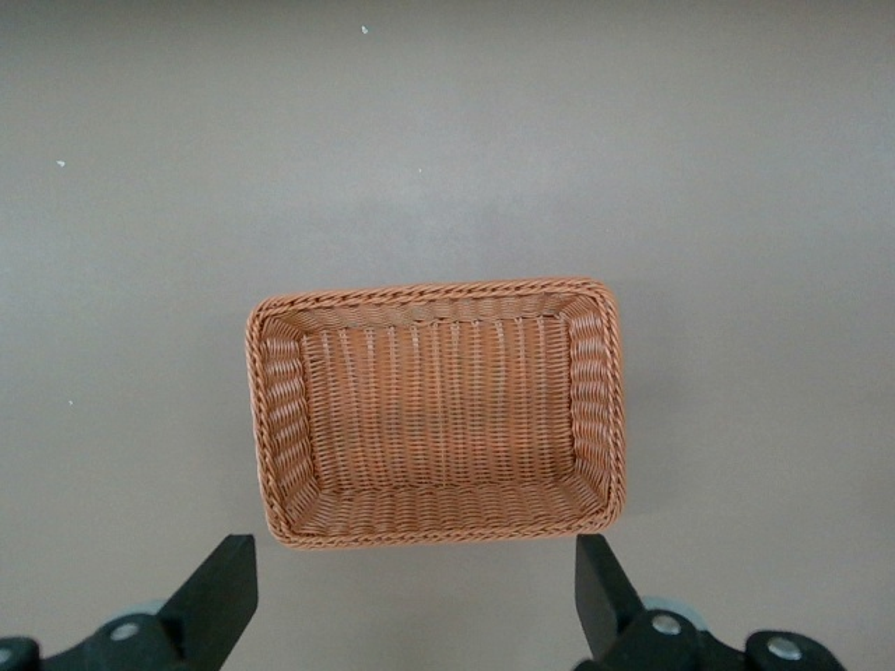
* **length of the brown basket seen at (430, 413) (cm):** 33.6
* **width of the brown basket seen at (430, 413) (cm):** 23.9
